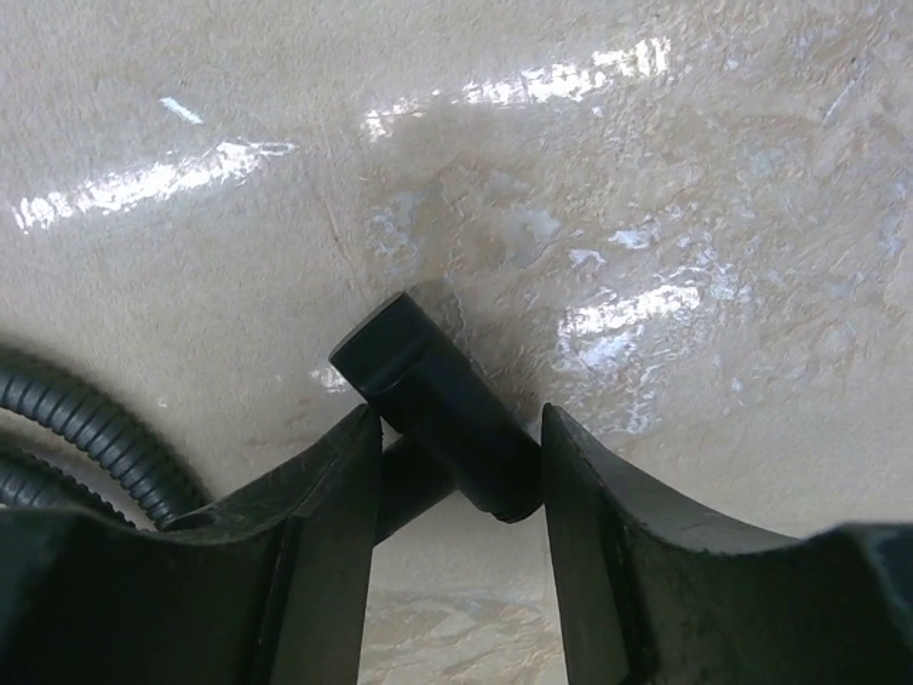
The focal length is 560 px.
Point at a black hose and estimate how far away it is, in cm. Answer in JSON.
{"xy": [43, 393], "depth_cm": 14.6}
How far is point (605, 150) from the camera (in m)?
0.137
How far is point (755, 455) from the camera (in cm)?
16.7
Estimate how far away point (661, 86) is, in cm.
13.3
